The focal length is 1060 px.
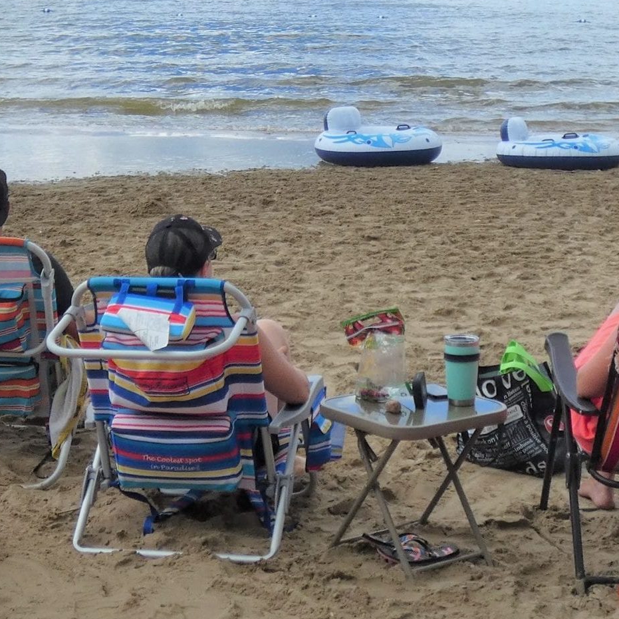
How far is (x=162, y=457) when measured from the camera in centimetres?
332

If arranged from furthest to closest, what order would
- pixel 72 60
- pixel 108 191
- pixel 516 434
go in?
pixel 72 60 → pixel 108 191 → pixel 516 434

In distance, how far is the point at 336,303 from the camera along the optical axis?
6157mm

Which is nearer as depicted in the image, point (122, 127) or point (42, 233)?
point (42, 233)

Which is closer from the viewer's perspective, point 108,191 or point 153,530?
point 153,530

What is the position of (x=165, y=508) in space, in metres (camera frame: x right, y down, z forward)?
(-0.49, 0.68, 3.67)

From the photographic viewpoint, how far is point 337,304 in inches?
241

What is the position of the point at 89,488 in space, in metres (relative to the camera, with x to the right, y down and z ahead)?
(-0.71, 0.58, 3.50)

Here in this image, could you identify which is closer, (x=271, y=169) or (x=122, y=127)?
(x=271, y=169)

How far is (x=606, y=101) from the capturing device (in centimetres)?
1850

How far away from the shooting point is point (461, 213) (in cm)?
873

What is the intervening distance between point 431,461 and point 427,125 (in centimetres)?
1210

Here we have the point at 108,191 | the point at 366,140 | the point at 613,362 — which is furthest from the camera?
the point at 366,140

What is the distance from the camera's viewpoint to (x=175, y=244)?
3.22m

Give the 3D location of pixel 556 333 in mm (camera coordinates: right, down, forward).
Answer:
(820, 80, 3524)

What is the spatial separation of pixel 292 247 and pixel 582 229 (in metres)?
2.27

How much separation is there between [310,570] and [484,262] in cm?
404

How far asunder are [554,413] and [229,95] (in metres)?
15.5

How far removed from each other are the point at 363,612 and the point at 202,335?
0.91m

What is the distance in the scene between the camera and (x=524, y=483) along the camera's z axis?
4028mm

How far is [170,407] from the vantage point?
10.6 feet

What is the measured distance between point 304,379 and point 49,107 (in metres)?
15.3

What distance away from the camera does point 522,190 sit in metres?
9.83
